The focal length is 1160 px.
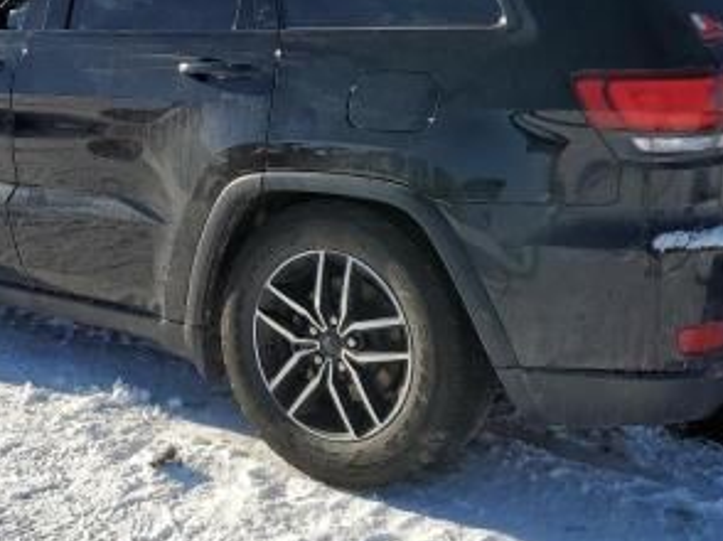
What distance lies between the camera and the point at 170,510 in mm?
3183

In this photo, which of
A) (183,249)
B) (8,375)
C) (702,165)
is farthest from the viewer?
(8,375)

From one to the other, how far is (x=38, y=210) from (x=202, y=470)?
3.32ft

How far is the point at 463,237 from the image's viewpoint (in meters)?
2.95

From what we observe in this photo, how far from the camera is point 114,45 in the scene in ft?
11.4

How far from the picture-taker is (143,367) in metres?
4.12

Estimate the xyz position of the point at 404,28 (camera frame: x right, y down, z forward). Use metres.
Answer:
(0.11, -0.64, 3.04)

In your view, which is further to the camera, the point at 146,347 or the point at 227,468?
the point at 146,347

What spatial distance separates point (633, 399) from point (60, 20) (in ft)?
6.82

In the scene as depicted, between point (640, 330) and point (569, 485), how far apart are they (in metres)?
0.71

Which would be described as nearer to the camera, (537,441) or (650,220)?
(650,220)

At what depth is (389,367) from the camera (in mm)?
3196

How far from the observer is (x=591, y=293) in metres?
2.89

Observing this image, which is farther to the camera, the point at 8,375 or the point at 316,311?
the point at 8,375

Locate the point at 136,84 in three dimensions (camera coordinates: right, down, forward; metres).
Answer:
(-0.67, -0.56, 3.40)

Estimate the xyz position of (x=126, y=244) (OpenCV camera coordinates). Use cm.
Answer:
(-72, -8, 353)

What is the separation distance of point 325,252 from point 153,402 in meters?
1.02

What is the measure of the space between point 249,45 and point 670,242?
1247 millimetres

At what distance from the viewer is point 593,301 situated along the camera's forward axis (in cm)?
290

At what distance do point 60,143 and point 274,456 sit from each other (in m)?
1.18

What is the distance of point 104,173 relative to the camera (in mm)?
3511

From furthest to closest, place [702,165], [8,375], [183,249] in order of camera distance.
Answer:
[8,375] > [183,249] > [702,165]

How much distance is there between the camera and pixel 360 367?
3.22 metres
